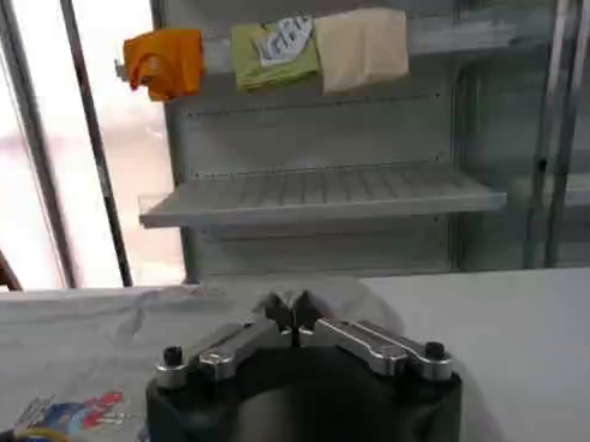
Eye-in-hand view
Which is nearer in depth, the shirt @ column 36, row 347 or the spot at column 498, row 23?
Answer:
The shirt @ column 36, row 347
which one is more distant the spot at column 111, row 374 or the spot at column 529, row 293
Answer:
The spot at column 529, row 293
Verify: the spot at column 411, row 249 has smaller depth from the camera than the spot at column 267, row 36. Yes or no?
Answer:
No
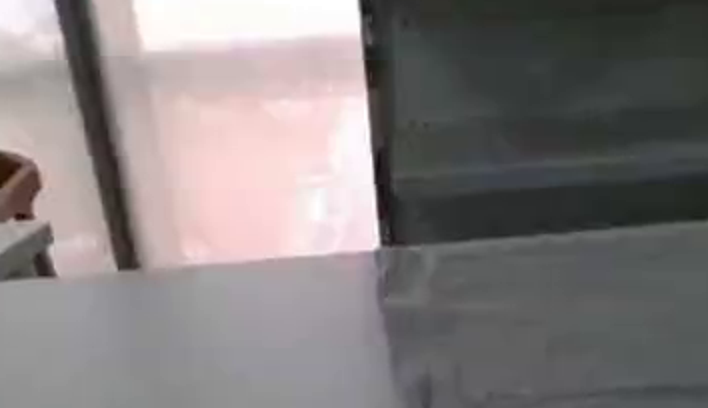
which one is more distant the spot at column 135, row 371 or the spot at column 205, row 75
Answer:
The spot at column 205, row 75
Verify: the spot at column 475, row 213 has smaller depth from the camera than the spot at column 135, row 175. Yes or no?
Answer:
Yes
